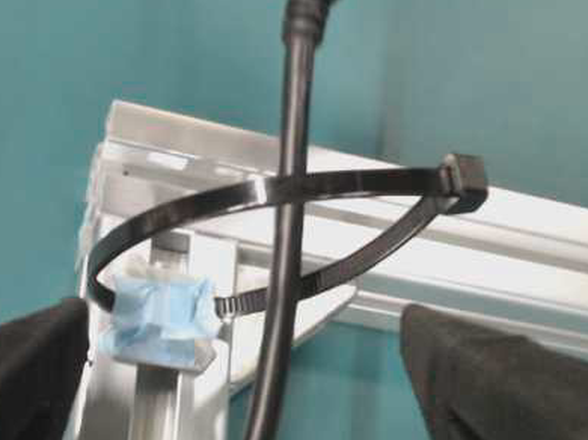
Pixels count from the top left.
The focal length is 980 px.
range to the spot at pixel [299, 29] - 17.0 cm
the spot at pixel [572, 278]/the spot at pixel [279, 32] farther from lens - The spot at pixel [279, 32]
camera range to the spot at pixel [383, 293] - 21.9 cm
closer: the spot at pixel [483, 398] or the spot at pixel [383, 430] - The spot at pixel [483, 398]
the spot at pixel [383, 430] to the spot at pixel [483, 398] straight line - 11.4 cm
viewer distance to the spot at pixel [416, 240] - 21.6 cm
